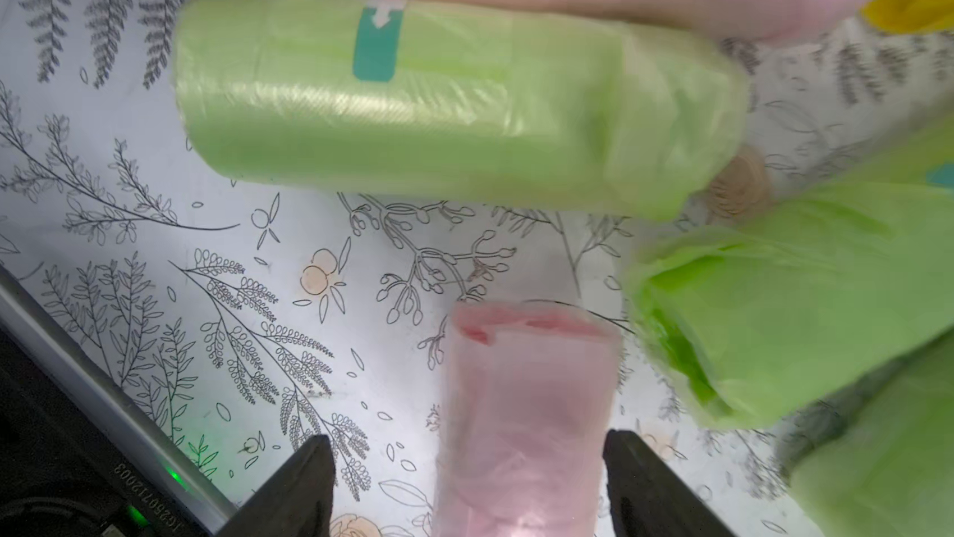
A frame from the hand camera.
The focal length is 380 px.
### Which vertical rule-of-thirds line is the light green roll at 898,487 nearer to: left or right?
right

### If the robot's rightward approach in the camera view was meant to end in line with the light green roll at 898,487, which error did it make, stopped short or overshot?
stopped short

